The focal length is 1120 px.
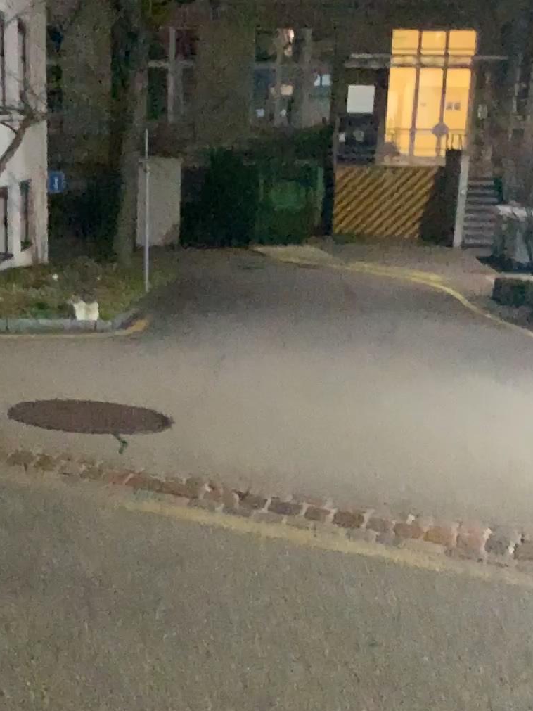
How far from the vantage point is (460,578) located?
4.48m

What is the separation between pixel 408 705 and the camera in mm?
3405

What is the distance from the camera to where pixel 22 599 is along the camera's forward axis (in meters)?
3.91

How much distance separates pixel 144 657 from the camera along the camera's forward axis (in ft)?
11.7

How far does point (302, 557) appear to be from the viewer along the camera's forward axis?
4.57m
